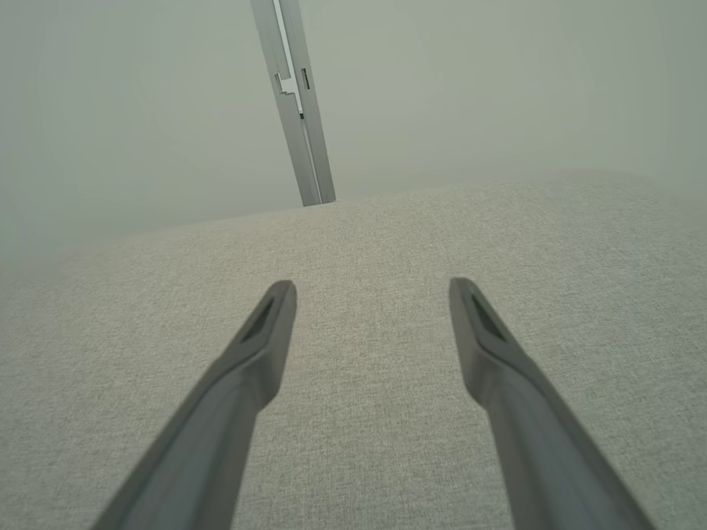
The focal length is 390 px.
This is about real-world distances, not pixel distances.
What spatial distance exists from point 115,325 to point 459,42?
0.65m

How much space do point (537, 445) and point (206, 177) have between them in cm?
77.2

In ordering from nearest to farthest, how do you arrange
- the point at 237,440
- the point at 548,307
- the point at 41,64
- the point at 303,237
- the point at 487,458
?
the point at 237,440
the point at 487,458
the point at 548,307
the point at 303,237
the point at 41,64

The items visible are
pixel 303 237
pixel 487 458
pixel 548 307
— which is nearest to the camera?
pixel 487 458

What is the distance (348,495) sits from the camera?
196mm

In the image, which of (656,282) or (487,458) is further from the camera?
(656,282)

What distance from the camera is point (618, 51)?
2.115 feet

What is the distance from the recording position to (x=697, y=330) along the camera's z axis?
24.3 centimetres

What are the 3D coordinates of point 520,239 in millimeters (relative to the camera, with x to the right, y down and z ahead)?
(153, -24, 348)

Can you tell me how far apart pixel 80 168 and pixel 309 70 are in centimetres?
47.2

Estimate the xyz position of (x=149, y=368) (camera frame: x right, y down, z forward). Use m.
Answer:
(-0.148, 0.075, 0.278)

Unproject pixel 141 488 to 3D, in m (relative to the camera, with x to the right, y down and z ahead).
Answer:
(-0.032, 0.034, 0.058)

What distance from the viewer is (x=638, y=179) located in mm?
416

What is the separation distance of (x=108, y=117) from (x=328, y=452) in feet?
2.37

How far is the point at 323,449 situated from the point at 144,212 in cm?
72.1

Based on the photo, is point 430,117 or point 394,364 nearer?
point 394,364

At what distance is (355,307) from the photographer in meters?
0.30

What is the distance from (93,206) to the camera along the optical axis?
76.0 centimetres

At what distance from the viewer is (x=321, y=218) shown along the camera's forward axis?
1.434ft

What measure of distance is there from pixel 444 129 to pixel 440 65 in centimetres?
11.1

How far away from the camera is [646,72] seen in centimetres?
66.5

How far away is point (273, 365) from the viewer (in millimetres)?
87
